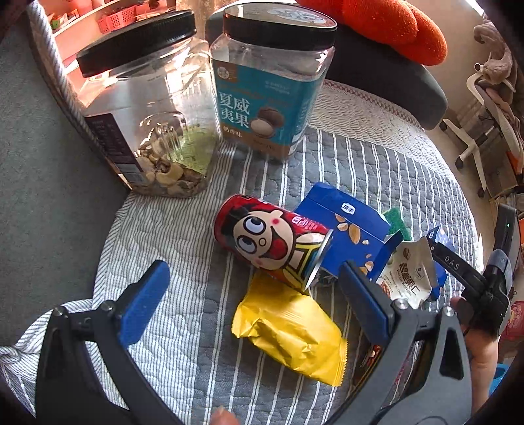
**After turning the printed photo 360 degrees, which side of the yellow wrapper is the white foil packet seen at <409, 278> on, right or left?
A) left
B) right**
B)

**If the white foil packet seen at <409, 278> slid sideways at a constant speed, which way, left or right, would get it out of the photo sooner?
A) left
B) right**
B)

